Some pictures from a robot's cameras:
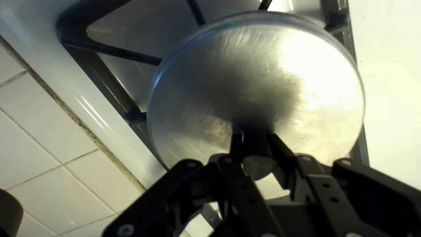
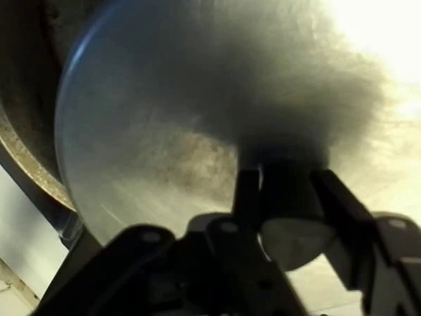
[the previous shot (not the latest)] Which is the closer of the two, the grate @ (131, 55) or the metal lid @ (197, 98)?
metal lid
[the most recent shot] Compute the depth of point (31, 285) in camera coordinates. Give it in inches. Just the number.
13.9
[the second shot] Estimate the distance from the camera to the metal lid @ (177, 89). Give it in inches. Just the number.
6.1
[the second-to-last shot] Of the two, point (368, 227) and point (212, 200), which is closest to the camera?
point (368, 227)
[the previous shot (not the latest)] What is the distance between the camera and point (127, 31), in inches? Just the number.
9.5
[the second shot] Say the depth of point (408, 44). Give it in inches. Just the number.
5.7
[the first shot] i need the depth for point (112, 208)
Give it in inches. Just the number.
14.2
